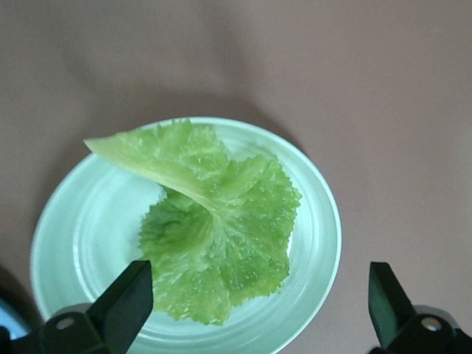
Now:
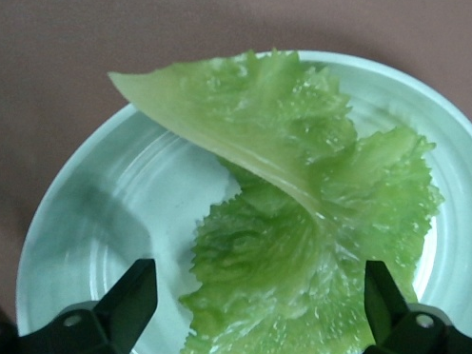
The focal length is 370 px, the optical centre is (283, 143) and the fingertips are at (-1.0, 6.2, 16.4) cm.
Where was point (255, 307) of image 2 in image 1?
[176, 264]
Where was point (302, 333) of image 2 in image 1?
[210, 283]
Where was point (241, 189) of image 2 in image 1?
[166, 195]
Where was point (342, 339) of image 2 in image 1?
[243, 290]
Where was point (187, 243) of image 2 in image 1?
[136, 230]
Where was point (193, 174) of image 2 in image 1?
[138, 187]
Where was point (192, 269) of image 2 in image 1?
[139, 246]
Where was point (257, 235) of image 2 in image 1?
[179, 223]
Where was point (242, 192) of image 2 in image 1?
[167, 197]
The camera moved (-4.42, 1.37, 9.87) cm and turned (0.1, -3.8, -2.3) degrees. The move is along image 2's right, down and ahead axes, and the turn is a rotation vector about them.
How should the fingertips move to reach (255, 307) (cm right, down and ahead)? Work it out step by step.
Match in image 1: (176, 264)
Lens distortion: small
With the camera's turn undone = (176, 264) rotated by (-0.1, 3.8, 2.3) degrees = (197, 259)
Disparity in x = 197 - 255 = -58 px
Pixels from centre = 197 - 283 = -86 px
Depth = (focal length * move right - pixels from centre * move ahead) / disparity = (370 * (-4.42) - (-86) * 9.87) / (-58) = (-1635.4 - (-848.82)) / (-58) = -786.58 / (-58) = 13.6 cm
Right of the camera = (x - centre x) * depth / focal length = (255 - 283) * 13.6 / 370 = -1.0 cm
Down from the camera = (y - centre y) * depth / focal length = (307 - 143) * 13.6 / 370 = 6.0 cm
From the fingertips = (right, down, depth) - fingertips = (-1.0, 6.0, 13.6) - (-1.0, 6.2, 16.4) = (0.0, -0.2, -2.8) cm
Between the fingers? maybe
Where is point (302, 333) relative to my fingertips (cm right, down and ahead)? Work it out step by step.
Match in image 1: (210, 283)
Lens distortion: small
With the camera's turn undone = (210, 283) rotated by (-0.1, 3.8, 2.3) degrees = (230, 280)
Disparity in x = 230 - 302 = -72 px
Pixels from centre = 230 - 283 = -53 px
Depth = (focal length * move right - pixels from centre * move ahead) / disparity = (370 * (-4.42) - (-53) * 9.87) / (-72) = (-1635.4 - (-523.11)) / (-72) = -1112.29 / (-72) = 15.4 cm
Right of the camera = (x - centre x) * depth / focal length = (302 - 283) * 15.4 / 370 = 0.8 cm
Down from the camera = (y - centre y) * depth / focal length = (333 - 143) * 15.4 / 370 = 7.9 cm
From the fingertips = (right, down, depth) - fingertips = (0.8, 7.9, 15.4) - (-1.0, 6.2, 16.4) = (1.8, 1.7, -1.0) cm
Between the fingers? no
